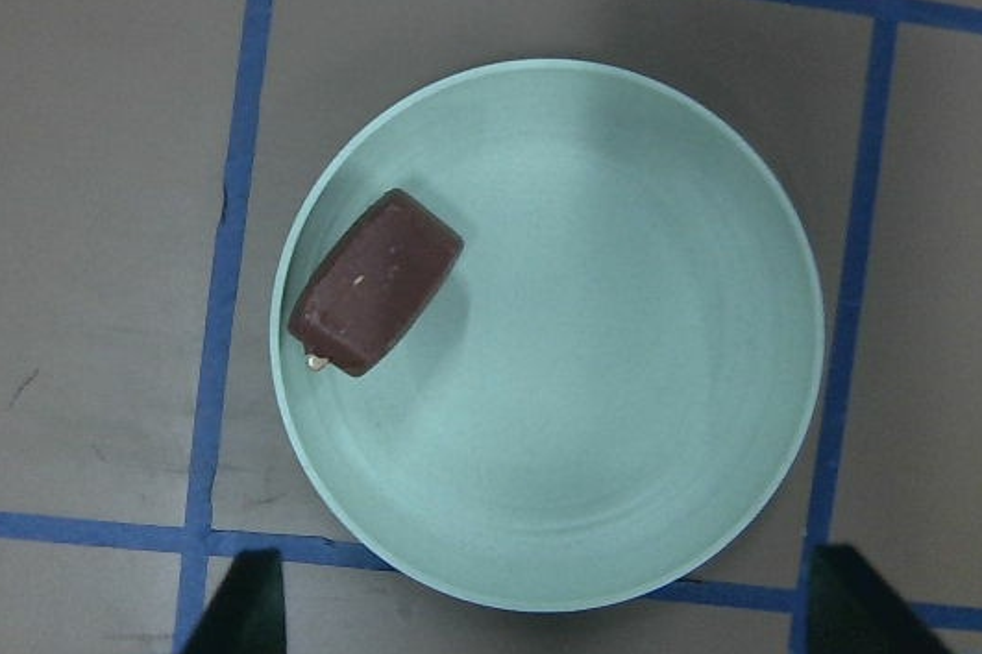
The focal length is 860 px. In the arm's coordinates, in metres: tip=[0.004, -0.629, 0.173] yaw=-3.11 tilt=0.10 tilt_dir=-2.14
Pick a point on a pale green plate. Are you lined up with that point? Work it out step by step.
Pale green plate: pixel (616, 425)
Where the gripper would land: (481, 399)
Error right in the image ≈ 0.053 m
Error up in the image ≈ -0.012 m
Image right, in the arm's axes = (cos(yaw), sin(yaw)) = (cos(-3.11), sin(-3.11)) = (-1.000, -0.032)
Image up, in the arm's axes = (-sin(yaw), cos(yaw)) = (0.032, -1.000)
Move = error right · image right + error up · image up = 0.053 · (-1.000, -0.032) + (-0.012) · (0.032, -1.000) = (-0.053, 0.010) m
Goal = tip + move = (0.004, -0.629) + (-0.053, 0.010) = (-0.049, -0.619) m
Distance to move = √((-0.053)² + 0.010²) = 0.054 m
Lined up (within 0.02 m)? 0.054 ≥ 0.02, so no
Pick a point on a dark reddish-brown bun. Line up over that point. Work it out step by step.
Dark reddish-brown bun: pixel (370, 279)
Where the gripper would land: (481, 399)
Error right in the image ≈ -0.039 m
Error up in the image ≈ 0.048 m
Image right, in the arm's axes = (cos(yaw), sin(yaw)) = (cos(-3.11), sin(-3.11)) = (-1.000, -0.032)
Image up, in the arm's axes = (-sin(yaw), cos(yaw)) = (0.032, -1.000)
Move = error right · image right + error up · image up = -0.039 · (-1.000, -0.032) + 0.048 · (0.032, -1.000) = (0.041, -0.047) m
Goal = tip + move = (0.004, -0.629) + (0.041, -0.047) = (0.045, -0.676) m
Distance to move = √(0.041² + (-0.047)²) = 0.062 m
Lined up before the move (within 0.02 m)? 0.062 ≥ 0.02, so no
